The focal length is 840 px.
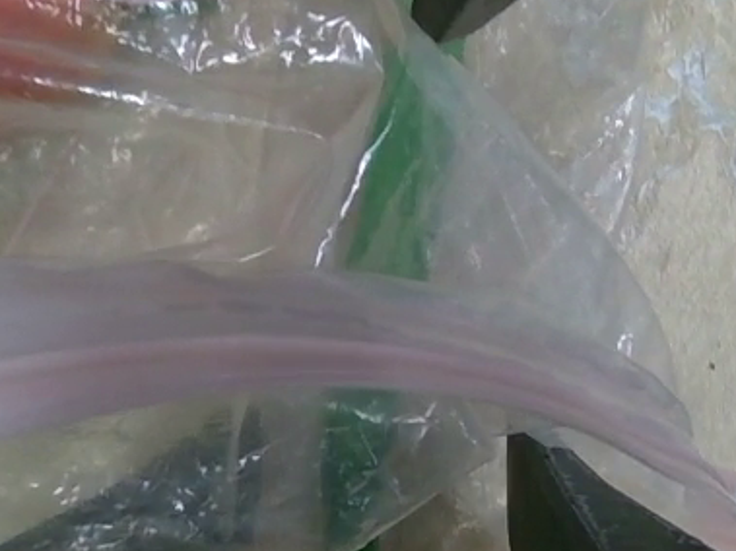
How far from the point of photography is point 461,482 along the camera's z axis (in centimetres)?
16.6

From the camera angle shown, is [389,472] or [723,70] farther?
[723,70]

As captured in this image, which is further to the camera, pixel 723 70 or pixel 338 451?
pixel 723 70

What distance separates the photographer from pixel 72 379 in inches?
3.90

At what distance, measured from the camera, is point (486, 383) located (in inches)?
5.79

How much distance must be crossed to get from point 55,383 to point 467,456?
0.090m

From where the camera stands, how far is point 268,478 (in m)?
0.148

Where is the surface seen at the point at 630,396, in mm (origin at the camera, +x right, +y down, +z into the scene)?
(56, 26, 174)

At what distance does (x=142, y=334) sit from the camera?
10.4cm

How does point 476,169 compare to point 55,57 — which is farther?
point 476,169

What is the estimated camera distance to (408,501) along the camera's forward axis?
6.36 inches

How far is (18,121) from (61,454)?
0.070 m

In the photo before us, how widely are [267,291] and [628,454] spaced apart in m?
0.092

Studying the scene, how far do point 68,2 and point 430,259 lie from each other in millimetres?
91

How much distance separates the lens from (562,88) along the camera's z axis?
7.04 inches

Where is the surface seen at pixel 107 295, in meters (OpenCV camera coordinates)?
(-0.032, 0.003, 0.105)

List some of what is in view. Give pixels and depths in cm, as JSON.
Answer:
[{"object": "pink zip strip", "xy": [171, 350], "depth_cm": 10.6}]

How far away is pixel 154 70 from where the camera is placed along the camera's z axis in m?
0.099
